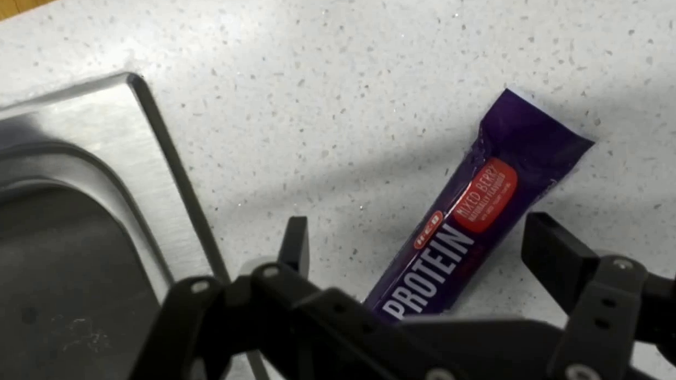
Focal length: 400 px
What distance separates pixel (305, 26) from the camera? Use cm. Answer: 19.0 cm.
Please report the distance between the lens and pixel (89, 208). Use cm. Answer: 36.2 cm.
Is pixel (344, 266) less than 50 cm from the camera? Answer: Yep.
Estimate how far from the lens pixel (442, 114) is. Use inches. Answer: 7.7 in.
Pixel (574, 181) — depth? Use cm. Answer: 19.7 cm.
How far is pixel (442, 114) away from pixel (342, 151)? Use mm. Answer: 53 mm.
